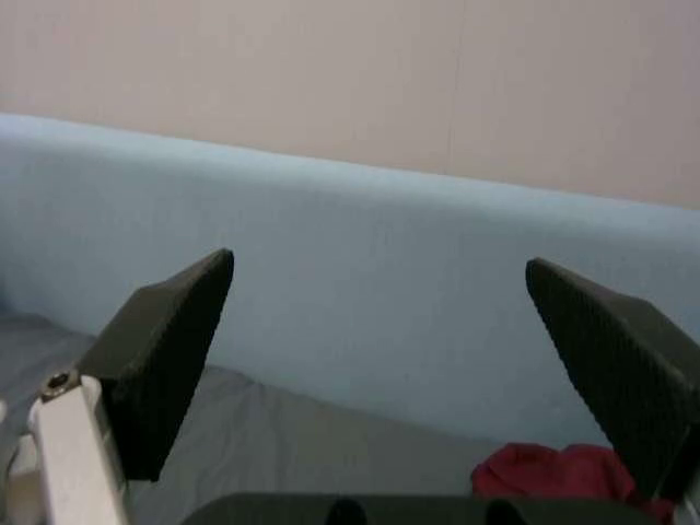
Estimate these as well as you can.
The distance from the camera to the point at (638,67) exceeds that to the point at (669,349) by 0.395 m.
